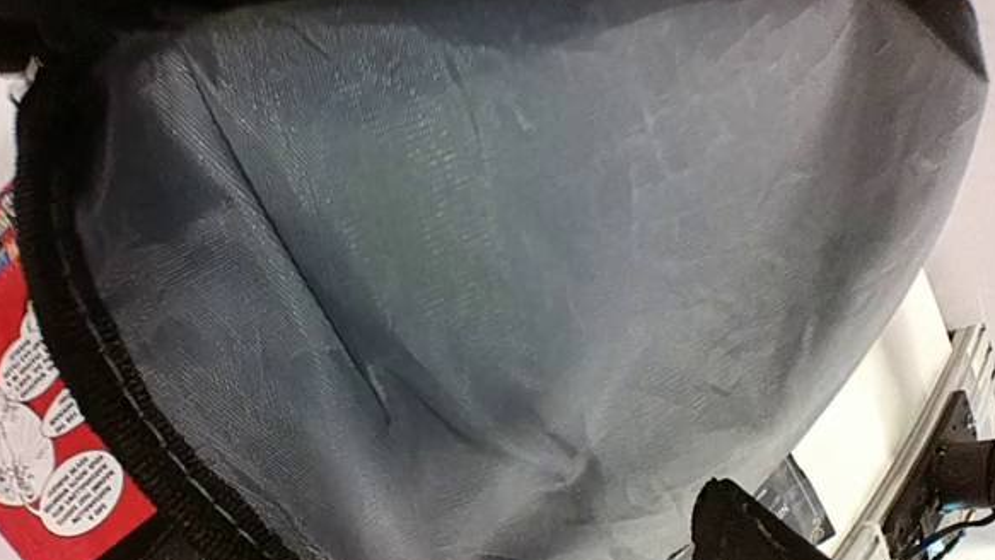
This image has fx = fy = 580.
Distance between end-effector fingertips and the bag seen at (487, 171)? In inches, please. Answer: 2.4
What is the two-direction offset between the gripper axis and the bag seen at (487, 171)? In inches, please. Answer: 0.1 right; 2.0 up
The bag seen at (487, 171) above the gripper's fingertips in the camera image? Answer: yes
